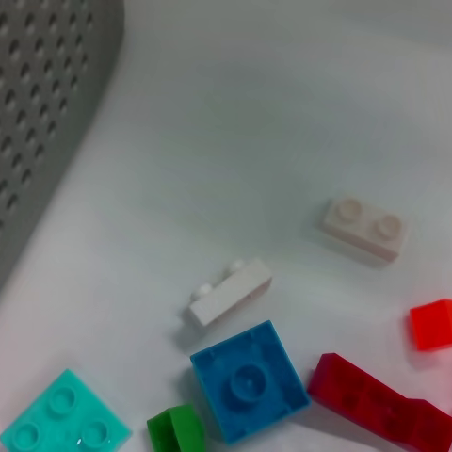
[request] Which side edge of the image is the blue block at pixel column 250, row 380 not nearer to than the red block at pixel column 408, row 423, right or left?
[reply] Right.
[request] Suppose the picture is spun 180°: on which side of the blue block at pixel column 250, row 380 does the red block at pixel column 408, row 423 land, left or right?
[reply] Left.
